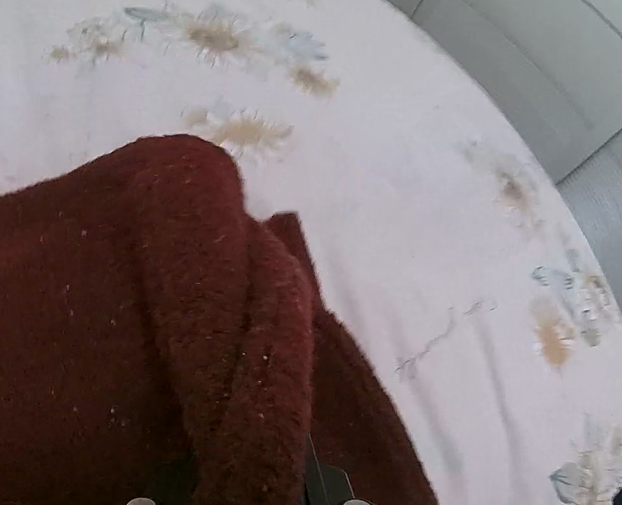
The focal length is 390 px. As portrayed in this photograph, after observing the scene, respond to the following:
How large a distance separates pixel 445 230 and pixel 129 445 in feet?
0.989

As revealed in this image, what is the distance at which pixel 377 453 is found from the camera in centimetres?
16.4

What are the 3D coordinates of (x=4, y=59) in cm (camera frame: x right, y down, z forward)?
(-27.4, -20.8, 26.0)

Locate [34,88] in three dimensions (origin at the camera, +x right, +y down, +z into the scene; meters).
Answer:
(-0.220, -0.154, 0.252)

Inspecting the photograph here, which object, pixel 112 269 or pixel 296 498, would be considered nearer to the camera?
pixel 296 498

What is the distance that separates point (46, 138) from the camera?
231mm

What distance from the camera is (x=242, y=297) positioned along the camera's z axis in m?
0.107

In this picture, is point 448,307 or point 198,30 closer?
point 448,307

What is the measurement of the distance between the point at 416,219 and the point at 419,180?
51mm

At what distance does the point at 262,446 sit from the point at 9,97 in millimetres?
337

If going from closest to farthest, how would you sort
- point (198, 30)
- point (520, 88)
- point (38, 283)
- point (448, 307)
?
point (38, 283), point (448, 307), point (198, 30), point (520, 88)

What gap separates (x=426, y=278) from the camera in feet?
0.971

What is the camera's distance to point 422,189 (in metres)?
0.348

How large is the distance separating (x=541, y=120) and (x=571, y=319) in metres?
0.909

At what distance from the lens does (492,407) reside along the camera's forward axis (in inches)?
10.51

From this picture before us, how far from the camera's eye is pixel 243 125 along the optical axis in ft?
0.984

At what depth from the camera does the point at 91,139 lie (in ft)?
0.800

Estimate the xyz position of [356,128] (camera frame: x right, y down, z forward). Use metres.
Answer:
(0.044, -0.116, 0.354)

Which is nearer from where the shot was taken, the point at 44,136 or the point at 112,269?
the point at 112,269

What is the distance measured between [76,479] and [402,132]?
1.284ft

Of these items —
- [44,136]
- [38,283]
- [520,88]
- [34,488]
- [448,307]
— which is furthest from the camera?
[520,88]

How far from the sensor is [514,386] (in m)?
0.288

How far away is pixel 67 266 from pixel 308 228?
17.0 centimetres
